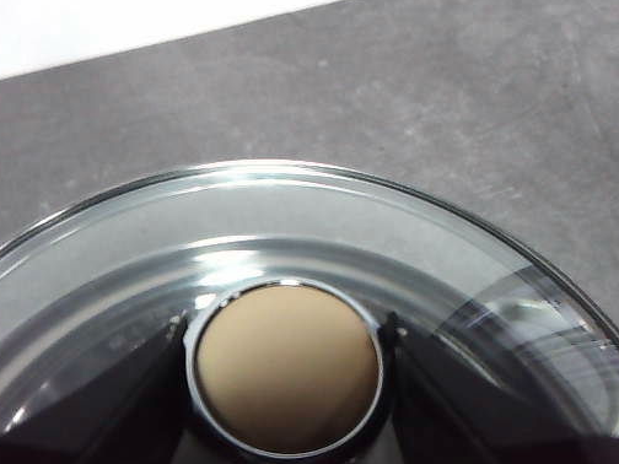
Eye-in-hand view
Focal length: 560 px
Point (x=335, y=297) or point (x=577, y=125), farther from camera? Answer: Probably point (x=577, y=125).
Relative to the camera, is point (x=491, y=227) nearer than point (x=392, y=49)? Answer: Yes.
does point (x=570, y=297) sit further than 0.1 m away from the lens Answer: Yes.
